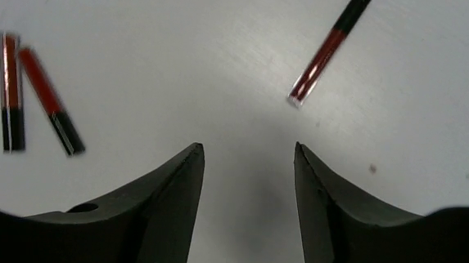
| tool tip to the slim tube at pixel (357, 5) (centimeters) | 16.0 |
